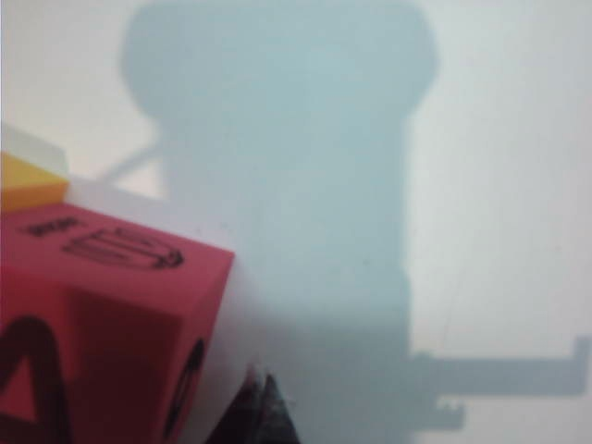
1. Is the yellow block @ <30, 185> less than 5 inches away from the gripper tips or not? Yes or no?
Yes
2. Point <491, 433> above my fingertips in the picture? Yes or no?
No
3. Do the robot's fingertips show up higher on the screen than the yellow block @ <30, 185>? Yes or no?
No
